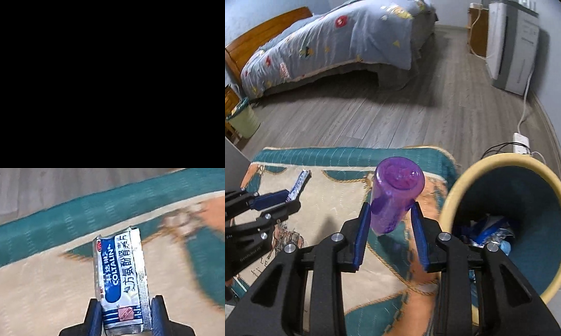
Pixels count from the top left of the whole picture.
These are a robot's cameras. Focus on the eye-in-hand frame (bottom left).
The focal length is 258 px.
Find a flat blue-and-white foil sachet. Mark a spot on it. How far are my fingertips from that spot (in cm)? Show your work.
Where the fingertips would meet: at (127, 309), depth ≈ 13.1 cm
Flat blue-and-white foil sachet: at (122, 285), depth ≈ 12.5 cm
Ahead = object depth − fingertip depth = 12.5 − 13.1 = -0.6 cm
Right of the fingertips ≈ -0.3 cm
Down from the fingertips ≈ -1.4 cm
Straight-line distance = √(ahead² + right² + down²) = √((-0.6)² + (-0.3)² + (-1.4)²) = 1.6 cm
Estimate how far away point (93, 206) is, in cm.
22.9
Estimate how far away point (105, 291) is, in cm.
12.5
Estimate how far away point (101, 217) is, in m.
0.224
